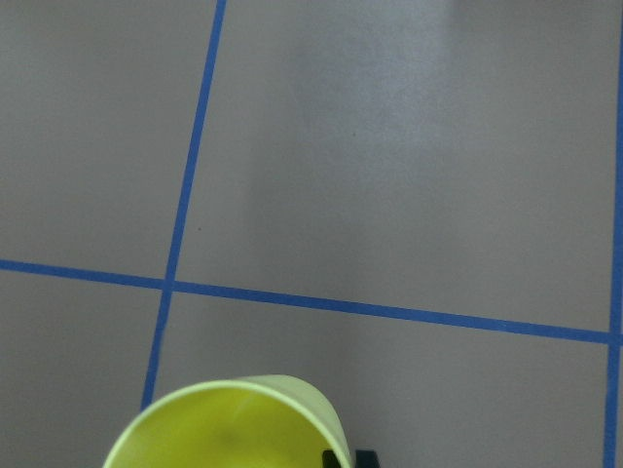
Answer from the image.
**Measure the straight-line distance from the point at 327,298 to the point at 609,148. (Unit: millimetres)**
About 295 millimetres.

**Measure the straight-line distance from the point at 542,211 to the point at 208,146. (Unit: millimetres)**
About 321 millimetres.

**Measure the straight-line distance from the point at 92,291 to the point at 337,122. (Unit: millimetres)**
About 287 millimetres.

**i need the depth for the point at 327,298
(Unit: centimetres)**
I'd estimate 41.3 centimetres.

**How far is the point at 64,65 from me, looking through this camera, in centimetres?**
Roughly 47.4 centimetres.

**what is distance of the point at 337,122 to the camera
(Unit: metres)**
Approximately 0.438 metres.

